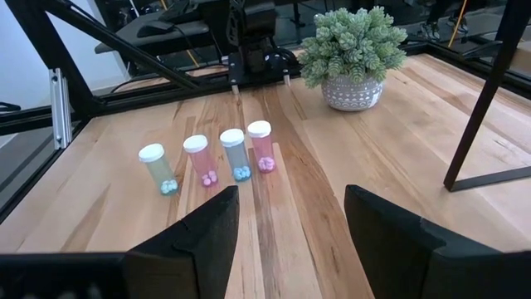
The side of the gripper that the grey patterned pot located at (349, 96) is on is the right.
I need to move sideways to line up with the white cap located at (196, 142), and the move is 4 inches to the left.
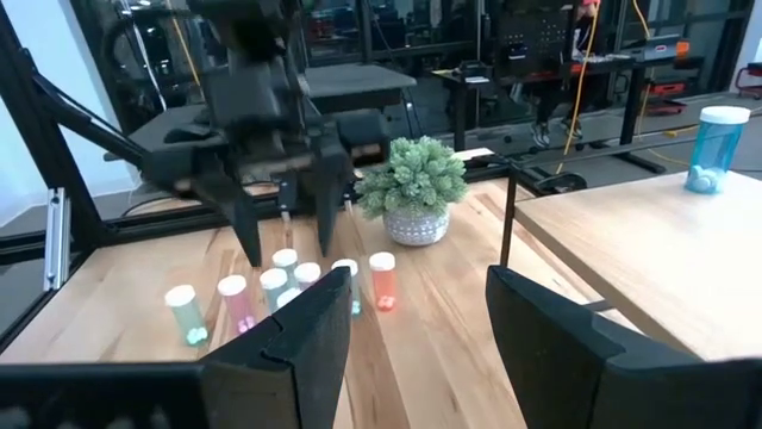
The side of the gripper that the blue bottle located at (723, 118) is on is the right.
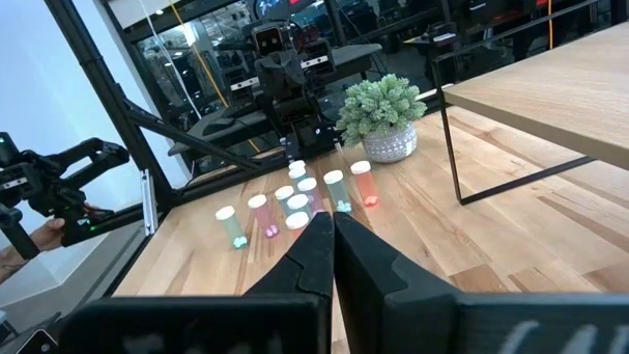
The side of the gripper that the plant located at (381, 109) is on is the right.
